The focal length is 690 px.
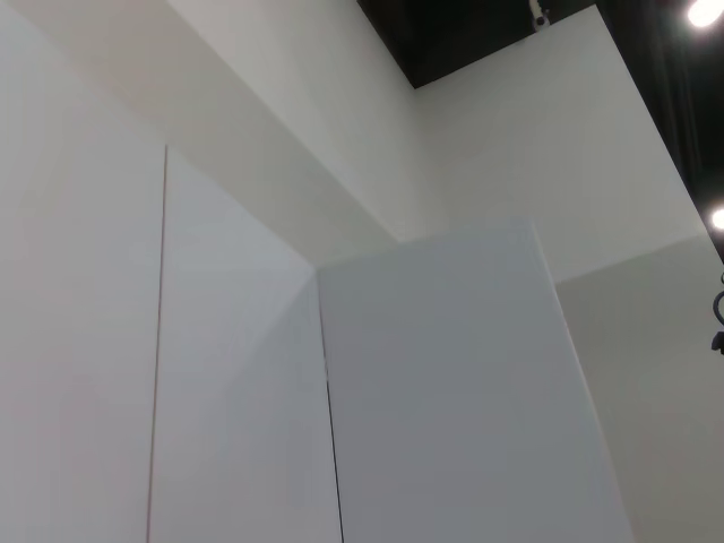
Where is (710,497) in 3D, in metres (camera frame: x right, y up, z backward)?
(0.822, -0.514, -1.604)

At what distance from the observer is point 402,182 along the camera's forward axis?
7.165 feet

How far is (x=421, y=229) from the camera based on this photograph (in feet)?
7.156

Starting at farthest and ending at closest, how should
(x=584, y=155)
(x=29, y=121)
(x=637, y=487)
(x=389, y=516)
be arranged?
(x=584, y=155) → (x=637, y=487) → (x=389, y=516) → (x=29, y=121)

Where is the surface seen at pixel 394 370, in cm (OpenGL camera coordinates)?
(6.4, -15.5, -111.4)

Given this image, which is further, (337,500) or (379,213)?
(379,213)

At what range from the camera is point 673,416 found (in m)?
1.741

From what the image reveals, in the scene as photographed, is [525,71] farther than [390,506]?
Yes

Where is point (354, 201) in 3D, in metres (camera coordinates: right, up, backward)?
(0.000, 0.185, -1.741)

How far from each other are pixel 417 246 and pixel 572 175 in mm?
1252

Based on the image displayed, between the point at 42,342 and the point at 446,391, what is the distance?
1.997ft

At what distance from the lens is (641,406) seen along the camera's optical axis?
179.7cm

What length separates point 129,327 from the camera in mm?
758

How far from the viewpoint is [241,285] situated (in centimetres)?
101.7

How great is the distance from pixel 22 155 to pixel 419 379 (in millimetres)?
648

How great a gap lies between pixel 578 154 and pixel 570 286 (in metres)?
0.515

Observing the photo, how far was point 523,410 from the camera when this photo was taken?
99.7 centimetres

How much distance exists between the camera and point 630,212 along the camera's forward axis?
210.8cm

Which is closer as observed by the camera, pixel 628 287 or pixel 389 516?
pixel 389 516

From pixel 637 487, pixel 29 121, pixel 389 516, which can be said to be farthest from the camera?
pixel 637 487

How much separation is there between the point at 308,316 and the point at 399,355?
17.4 centimetres

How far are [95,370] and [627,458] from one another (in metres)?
1.474

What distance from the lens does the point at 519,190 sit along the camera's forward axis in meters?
2.361
